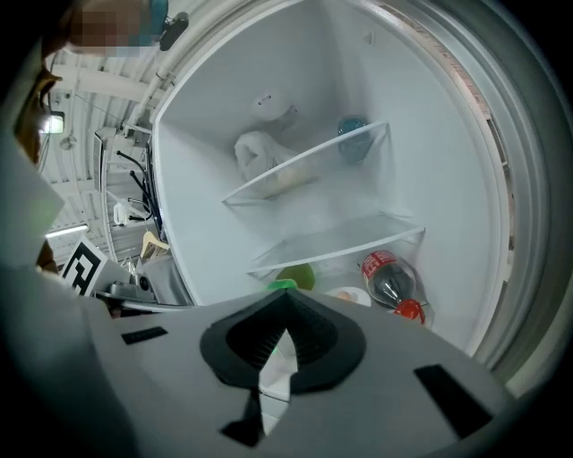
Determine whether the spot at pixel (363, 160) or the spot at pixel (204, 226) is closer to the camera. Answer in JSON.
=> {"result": "spot at pixel (204, 226)"}
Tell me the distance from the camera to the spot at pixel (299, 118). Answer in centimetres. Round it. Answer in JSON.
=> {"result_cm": 36}
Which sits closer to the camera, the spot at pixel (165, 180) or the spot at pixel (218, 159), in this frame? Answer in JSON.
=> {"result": "spot at pixel (165, 180)"}
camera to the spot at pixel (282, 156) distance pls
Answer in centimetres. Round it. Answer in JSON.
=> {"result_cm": 40}
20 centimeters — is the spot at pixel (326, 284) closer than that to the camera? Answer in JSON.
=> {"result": false}
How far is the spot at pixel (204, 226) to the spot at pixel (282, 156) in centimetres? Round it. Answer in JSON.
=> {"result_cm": 31}
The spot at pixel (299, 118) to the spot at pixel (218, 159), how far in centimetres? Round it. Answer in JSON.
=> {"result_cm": 28}
